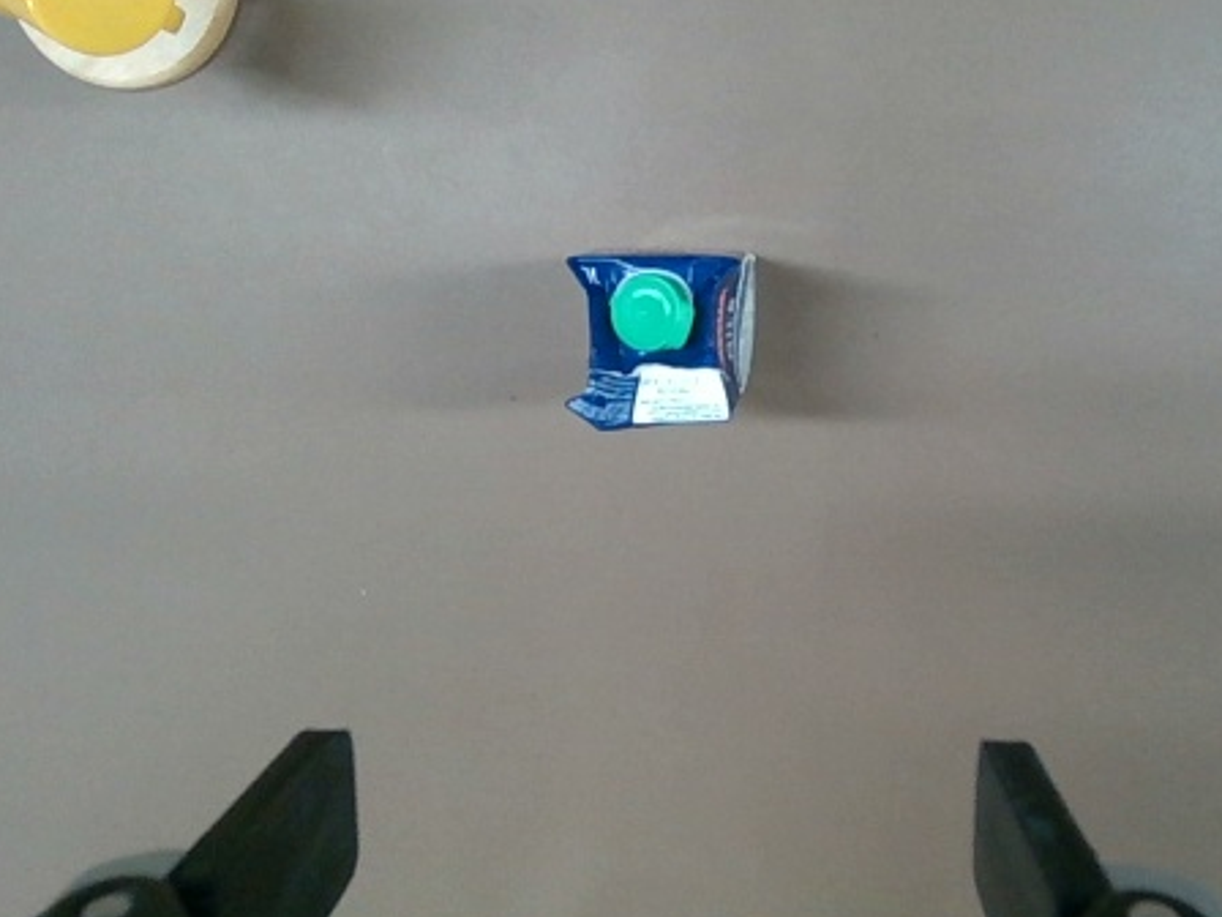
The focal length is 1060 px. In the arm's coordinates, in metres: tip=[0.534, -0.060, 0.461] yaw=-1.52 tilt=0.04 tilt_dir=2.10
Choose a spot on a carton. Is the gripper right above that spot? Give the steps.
Carton: at (661, 337)
Spot straight below the gripper: (746, 419)
Gap right in the image ≈ -0.028 m
Gap up in the image ≈ 0.059 m
Image right, in the arm's axes = (cos(yaw), sin(yaw)) = (cos(-1.52), sin(-1.52)) = (0.051, -0.999)
Image up, in the arm's axes = (-sin(yaw), cos(yaw)) = (0.999, 0.051)
Move = gap right × image right + gap up × image up = -0.028 × (0.051, -0.999) + 0.059 × (0.999, 0.051) = (0.058, 0.031) m
Goal = tip + move = (0.534, -0.060) + (0.058, 0.031) = (0.592, -0.029) m
Distance to move = √(0.058² + 0.031²) = 0.066 m
Lined up (within 0.02 m)? 0.066 ≥ 0.02, so no
